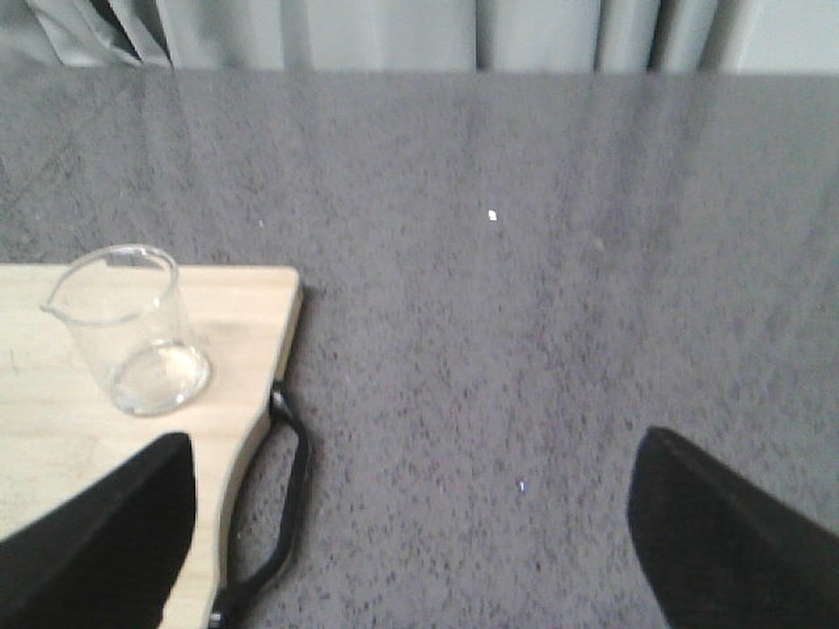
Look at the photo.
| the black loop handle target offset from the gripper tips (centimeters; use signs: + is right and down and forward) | -6.7, 10.6, 7.7 |
